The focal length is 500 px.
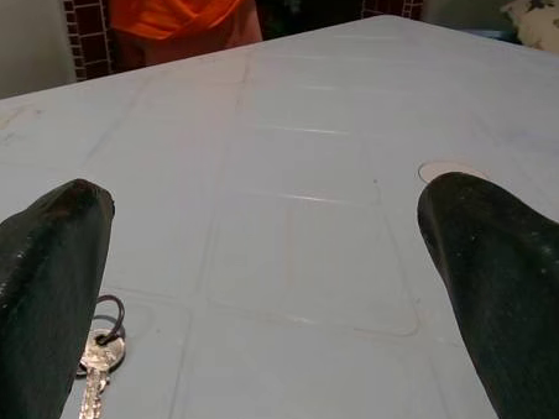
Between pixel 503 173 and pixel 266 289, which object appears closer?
pixel 266 289

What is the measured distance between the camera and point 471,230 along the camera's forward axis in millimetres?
86

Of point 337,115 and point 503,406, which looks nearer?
point 503,406

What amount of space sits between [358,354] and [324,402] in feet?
0.10

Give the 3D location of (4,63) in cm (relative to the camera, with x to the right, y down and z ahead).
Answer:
(-47.0, -24.9, 81.0)

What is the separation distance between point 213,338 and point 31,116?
344 millimetres

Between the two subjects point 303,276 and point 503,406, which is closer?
point 503,406

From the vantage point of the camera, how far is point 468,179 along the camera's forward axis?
0.317ft

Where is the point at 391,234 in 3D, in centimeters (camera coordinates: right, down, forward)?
(6.8, 1.5, 32.1)

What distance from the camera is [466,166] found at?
0.41 meters

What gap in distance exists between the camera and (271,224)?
0.33 m

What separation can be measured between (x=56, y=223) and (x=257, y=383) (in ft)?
0.55

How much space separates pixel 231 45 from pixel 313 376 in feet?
2.46

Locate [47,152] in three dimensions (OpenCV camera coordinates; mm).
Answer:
(-195, -48, 405)

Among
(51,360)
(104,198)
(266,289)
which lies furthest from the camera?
(266,289)

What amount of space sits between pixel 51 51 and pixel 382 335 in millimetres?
816

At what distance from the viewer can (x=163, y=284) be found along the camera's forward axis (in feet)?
0.89

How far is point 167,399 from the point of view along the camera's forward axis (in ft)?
0.70

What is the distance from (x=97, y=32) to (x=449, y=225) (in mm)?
891

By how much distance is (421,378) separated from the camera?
230mm

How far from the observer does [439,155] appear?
1.385 feet

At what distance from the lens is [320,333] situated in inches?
9.84

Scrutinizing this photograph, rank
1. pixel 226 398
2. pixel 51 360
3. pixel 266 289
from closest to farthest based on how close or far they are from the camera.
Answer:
1. pixel 51 360
2. pixel 226 398
3. pixel 266 289
